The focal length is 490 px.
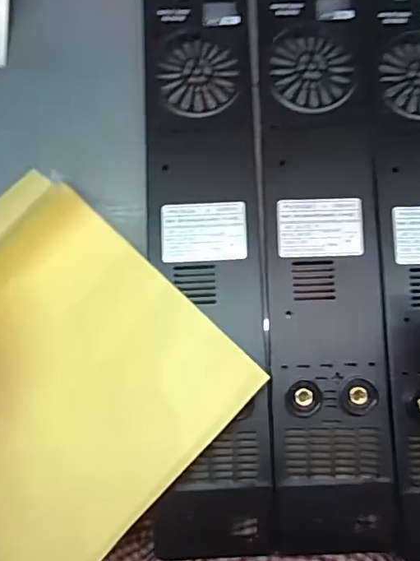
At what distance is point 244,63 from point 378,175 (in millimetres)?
159

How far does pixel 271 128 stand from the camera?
443 mm

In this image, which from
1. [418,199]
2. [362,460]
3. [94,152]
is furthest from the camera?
[94,152]

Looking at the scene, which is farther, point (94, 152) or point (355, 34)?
point (94, 152)

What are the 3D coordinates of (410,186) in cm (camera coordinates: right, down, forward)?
(17.7, -8.2, 41.9)

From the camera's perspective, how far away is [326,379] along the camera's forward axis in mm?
391

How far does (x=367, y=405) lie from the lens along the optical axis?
381 millimetres

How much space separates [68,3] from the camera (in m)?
0.499

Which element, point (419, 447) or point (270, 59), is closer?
point (419, 447)

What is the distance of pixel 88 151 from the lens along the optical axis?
1.629ft

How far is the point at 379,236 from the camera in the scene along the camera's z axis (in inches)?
16.18

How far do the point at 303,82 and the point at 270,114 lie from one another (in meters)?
0.040

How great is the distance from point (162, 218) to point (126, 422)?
17.1 centimetres

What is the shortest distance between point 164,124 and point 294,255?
6.46 inches

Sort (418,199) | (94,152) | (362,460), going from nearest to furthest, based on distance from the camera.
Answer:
(362,460) < (418,199) < (94,152)

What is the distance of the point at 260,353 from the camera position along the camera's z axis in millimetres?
400

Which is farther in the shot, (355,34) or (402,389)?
(355,34)

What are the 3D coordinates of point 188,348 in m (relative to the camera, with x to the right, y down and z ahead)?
(-0.015, 0.054, 0.387)

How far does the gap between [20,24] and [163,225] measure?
0.787 feet

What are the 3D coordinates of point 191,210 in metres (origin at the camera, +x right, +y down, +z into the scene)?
(-0.013, -0.059, 0.433)

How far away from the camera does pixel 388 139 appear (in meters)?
0.427

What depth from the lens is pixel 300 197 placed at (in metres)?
0.426

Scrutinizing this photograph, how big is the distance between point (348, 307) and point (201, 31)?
0.283 meters
